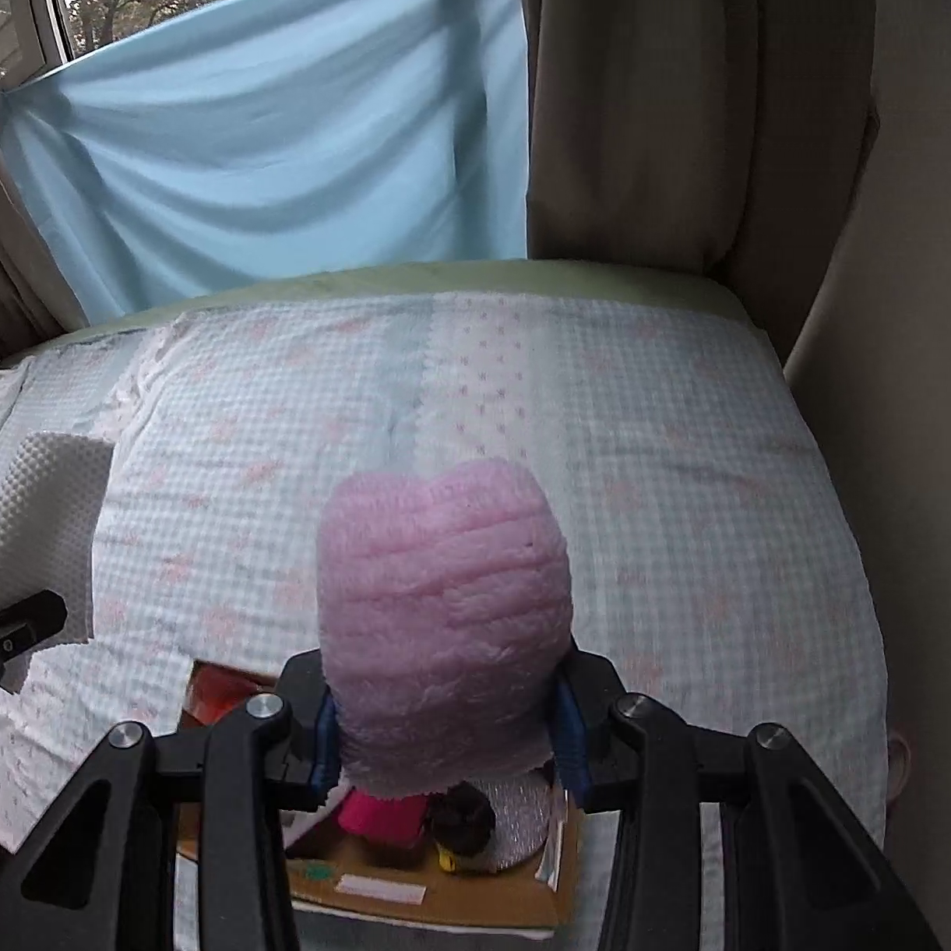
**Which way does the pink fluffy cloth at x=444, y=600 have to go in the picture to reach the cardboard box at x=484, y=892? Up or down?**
down

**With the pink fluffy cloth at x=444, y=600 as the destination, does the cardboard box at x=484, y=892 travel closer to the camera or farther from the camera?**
closer

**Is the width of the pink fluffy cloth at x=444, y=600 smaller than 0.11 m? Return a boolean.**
true

